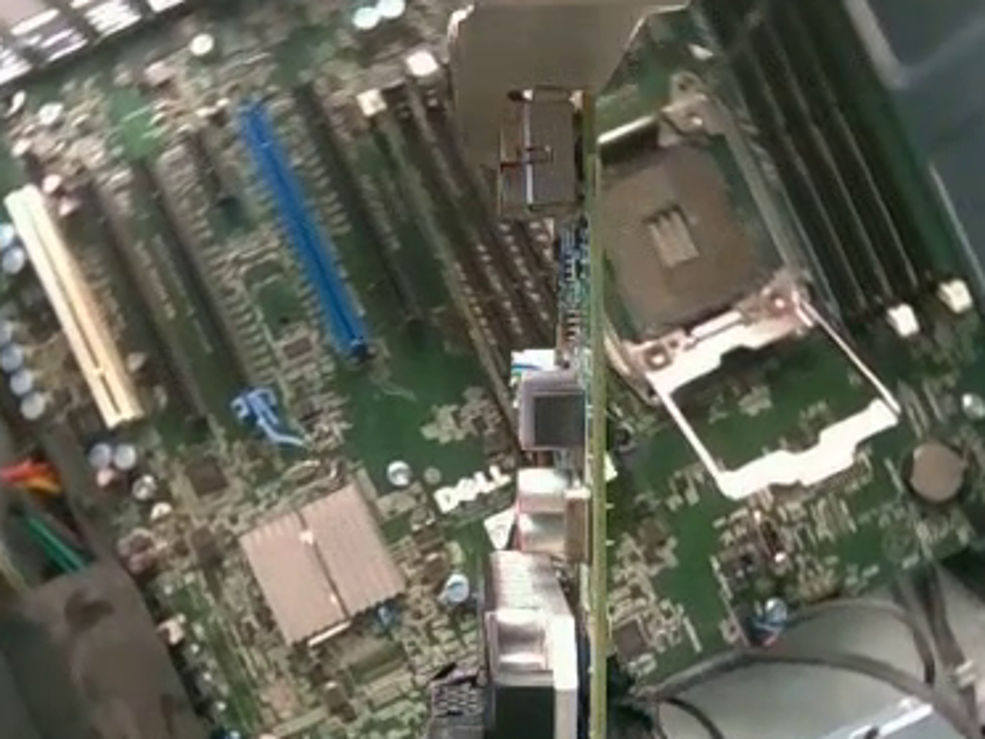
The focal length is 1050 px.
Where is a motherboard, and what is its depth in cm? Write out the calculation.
Pixel: (258, 287)
Edge pixels: (101, 502), (895, 130)
Size in the image = sqrt((895 - 101)**2 + (502 - 130)**2) = 877 px
Actual size ~ 30.7 cm
Distance from the camera = focal length * actual size / size in the image = 1050 * 30.7 / 877 = 36.8 cm
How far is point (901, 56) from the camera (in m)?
0.356
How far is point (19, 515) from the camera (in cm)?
31.4
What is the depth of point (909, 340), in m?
0.367
